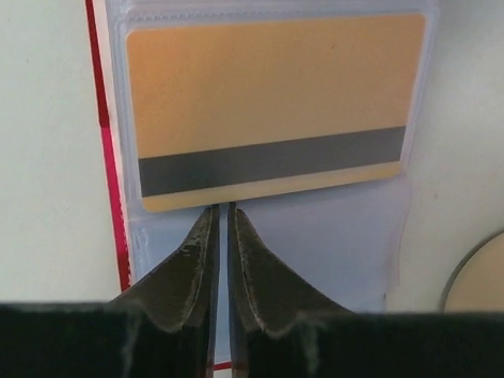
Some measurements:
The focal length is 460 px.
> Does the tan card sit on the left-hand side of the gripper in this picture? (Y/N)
N
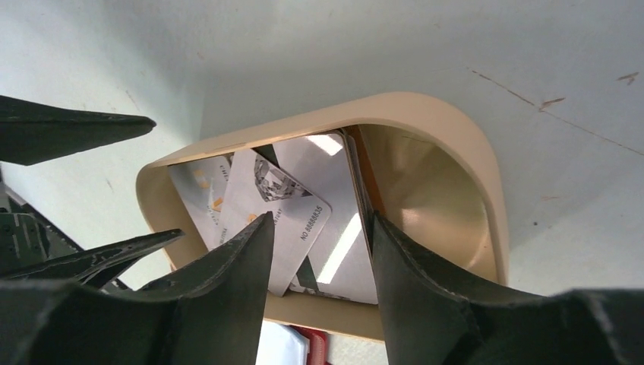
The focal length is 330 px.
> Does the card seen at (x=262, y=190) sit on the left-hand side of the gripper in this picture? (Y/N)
Y
